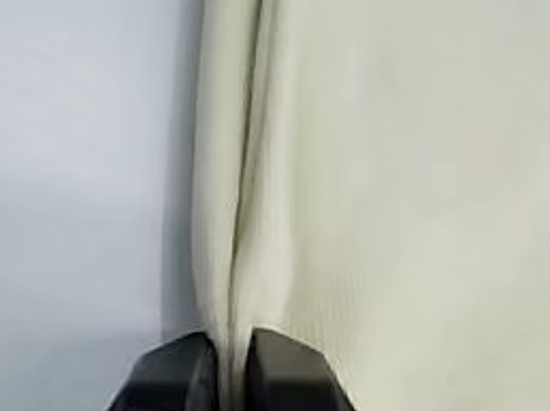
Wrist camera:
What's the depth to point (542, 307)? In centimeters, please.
12.3 cm
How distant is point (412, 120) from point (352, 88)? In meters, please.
0.013 m
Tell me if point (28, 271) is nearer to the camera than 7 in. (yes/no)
Yes
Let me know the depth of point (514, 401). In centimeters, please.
11.1 cm
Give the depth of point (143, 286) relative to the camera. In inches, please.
3.9 in
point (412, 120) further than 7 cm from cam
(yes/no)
Yes
